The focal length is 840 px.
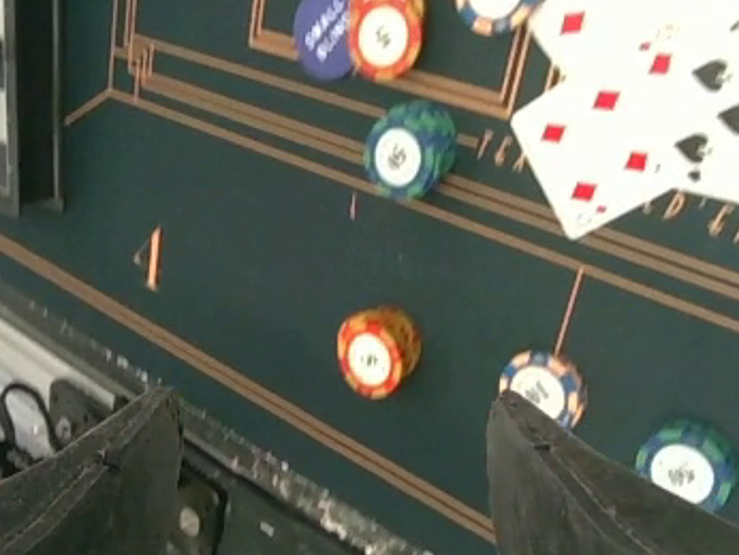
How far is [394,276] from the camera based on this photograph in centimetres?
45.2

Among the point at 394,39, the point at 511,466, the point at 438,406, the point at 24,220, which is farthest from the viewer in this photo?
the point at 24,220

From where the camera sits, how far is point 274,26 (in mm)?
467

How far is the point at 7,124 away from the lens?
0.578 metres

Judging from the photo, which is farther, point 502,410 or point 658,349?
point 658,349

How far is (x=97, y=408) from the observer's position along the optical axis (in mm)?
649

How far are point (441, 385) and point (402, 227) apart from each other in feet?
0.283

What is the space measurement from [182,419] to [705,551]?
0.539 m

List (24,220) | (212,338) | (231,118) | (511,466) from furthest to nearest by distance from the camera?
(24,220)
(212,338)
(231,118)
(511,466)

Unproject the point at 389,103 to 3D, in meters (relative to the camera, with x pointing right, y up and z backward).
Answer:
(0.010, 0.089, -0.433)

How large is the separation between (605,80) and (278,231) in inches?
8.31

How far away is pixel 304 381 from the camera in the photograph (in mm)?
507

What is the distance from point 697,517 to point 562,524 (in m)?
0.016

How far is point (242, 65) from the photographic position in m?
0.487

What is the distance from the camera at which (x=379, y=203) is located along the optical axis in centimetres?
44.8

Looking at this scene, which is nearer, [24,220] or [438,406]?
[438,406]

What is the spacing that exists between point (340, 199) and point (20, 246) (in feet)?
1.105

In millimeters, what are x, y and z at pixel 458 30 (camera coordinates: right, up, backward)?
(42, 117, -402)

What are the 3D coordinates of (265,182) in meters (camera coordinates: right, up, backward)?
(-0.061, 0.056, -0.494)

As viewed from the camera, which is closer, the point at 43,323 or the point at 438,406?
the point at 438,406

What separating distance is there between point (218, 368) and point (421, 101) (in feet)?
0.768

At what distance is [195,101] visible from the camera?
20.29 inches

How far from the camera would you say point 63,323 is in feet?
2.140
